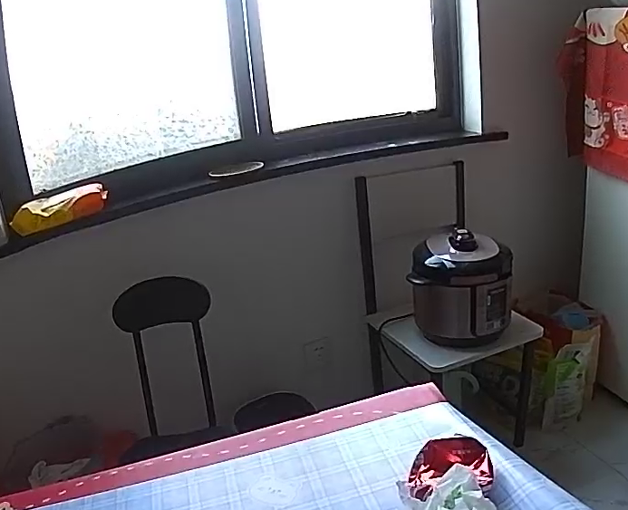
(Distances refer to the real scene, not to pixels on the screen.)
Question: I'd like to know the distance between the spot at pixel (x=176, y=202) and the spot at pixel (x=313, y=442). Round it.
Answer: 3 ft.

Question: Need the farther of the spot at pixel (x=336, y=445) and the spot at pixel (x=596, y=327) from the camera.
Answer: The spot at pixel (x=596, y=327).

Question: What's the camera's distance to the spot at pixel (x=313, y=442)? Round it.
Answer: 2 ft.

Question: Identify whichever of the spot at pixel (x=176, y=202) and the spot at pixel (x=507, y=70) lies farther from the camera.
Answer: The spot at pixel (x=507, y=70).

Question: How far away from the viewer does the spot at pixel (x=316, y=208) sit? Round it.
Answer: 5 ft.

